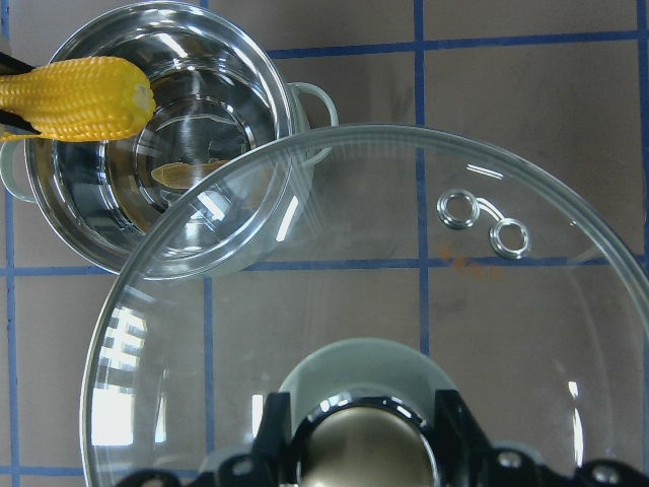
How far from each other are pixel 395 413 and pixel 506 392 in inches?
16.03

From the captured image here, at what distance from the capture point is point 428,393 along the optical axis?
147 mm

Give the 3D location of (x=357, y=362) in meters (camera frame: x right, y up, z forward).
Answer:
(0.009, -0.040, 0.153)

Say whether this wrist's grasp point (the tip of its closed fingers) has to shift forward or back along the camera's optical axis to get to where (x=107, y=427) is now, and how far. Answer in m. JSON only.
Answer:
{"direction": "forward", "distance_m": 0.042}

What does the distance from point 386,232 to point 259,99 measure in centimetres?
18.8

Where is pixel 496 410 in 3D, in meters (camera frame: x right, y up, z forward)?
(0.172, -0.177, 0.487)

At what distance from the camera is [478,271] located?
496 mm

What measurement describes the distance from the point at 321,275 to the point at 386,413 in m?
0.371

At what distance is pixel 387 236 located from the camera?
0.496 meters

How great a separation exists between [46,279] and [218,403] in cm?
26.0

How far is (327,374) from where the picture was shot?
151mm

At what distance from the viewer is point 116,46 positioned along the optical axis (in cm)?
41.9

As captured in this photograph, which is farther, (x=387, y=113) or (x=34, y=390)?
(x=34, y=390)

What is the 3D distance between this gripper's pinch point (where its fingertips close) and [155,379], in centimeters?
11.3

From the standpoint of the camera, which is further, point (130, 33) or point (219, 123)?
point (219, 123)

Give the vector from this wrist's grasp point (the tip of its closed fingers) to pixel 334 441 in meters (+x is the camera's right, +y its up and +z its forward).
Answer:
(-0.010, 0.004, -0.030)

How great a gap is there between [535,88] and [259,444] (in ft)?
1.630

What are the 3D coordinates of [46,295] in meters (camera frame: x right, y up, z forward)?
(-0.334, -0.065, 0.549)

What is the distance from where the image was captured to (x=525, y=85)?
0.502 m

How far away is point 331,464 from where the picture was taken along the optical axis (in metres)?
0.129

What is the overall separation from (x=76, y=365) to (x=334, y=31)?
0.483 m

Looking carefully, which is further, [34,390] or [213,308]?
[34,390]

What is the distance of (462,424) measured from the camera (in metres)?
0.130

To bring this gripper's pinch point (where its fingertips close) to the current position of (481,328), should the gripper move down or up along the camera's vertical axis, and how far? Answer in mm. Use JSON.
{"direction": "down", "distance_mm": 33}

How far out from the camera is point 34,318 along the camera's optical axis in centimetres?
55.0

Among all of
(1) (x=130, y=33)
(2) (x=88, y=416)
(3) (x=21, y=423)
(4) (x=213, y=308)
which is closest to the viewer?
(2) (x=88, y=416)

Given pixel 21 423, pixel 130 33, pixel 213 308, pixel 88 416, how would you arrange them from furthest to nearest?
pixel 21 423
pixel 213 308
pixel 130 33
pixel 88 416
